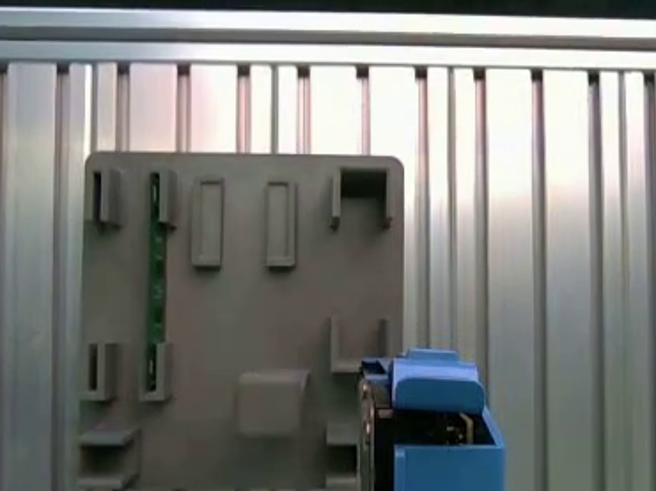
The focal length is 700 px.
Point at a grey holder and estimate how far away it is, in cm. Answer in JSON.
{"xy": [243, 282], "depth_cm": 45.0}
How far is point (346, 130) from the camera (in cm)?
46.7
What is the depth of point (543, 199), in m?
0.474
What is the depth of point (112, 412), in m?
0.445
